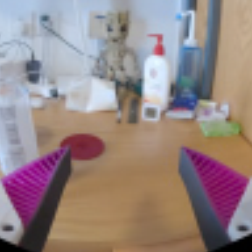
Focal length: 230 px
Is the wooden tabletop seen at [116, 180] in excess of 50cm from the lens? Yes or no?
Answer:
No
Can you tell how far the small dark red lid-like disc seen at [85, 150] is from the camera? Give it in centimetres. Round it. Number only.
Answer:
44
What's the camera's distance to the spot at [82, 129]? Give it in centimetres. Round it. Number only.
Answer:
51
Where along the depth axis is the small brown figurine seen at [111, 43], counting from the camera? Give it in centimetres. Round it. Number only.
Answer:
59
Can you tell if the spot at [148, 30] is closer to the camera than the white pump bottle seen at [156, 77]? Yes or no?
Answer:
No
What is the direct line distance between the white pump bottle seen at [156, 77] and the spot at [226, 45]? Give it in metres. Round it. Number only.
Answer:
0.20
